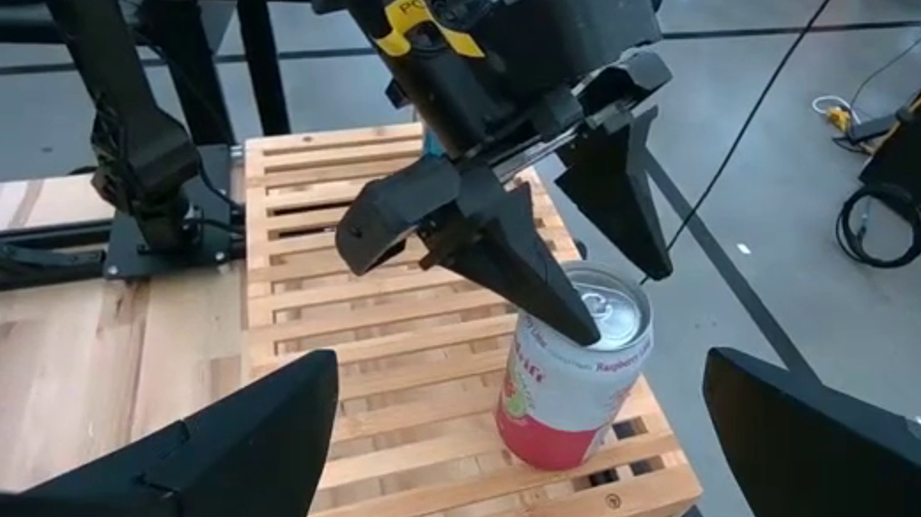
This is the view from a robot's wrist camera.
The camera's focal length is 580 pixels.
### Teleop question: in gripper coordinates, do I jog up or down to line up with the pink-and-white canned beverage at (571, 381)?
down

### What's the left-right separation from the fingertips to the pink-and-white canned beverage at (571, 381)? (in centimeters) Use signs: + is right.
3.5

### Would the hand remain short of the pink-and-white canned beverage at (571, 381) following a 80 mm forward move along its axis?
Yes.

